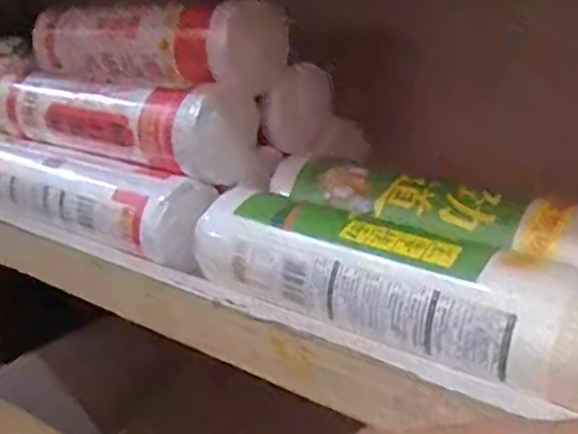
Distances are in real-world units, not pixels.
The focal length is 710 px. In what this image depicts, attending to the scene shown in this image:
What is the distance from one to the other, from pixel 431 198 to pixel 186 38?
201 millimetres

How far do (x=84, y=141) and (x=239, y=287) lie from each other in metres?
0.202

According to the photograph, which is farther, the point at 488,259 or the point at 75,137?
the point at 75,137

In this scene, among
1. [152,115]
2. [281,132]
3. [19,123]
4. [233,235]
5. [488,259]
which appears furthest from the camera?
[19,123]

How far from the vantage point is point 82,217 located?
1.665 ft

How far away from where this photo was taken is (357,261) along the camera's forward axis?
372 millimetres

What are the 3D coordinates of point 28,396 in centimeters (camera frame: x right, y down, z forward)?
(-28.9, 19.9, 78.4)

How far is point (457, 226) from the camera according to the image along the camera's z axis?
1.339ft

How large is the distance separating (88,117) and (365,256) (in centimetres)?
25.3

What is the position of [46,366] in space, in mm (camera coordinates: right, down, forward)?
(-269, 166, 783)

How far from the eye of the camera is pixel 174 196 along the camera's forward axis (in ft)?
1.522

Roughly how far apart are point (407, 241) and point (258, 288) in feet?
0.307

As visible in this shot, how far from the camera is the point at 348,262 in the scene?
0.374m

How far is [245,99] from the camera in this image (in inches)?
18.97

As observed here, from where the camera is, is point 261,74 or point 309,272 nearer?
point 309,272

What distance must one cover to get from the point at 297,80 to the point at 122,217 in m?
0.163

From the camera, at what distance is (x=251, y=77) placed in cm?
47.7

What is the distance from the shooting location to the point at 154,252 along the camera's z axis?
0.472m

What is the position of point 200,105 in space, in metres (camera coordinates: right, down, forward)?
(-0.056, -0.071, 0.453)

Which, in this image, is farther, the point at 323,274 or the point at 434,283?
the point at 323,274

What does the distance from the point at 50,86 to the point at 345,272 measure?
1.087 feet

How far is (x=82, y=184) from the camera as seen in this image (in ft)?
1.669

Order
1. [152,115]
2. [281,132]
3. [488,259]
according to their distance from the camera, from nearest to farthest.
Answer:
[488,259] → [152,115] → [281,132]
